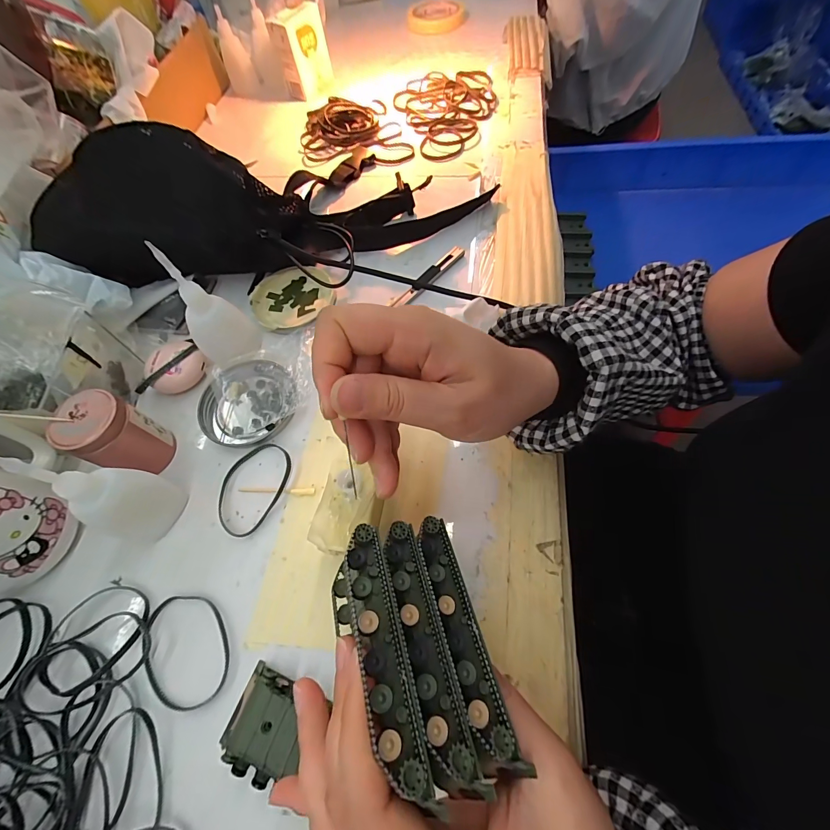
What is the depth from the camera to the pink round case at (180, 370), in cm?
31.6
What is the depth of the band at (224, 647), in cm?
23.1
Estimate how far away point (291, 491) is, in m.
0.272
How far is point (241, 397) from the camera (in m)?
0.300
